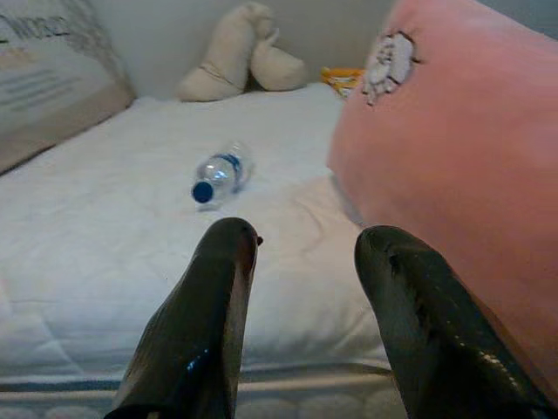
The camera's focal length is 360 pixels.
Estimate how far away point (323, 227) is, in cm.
45.4
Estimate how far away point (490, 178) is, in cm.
25.6
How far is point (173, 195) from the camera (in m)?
0.573
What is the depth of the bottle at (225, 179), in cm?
56.9
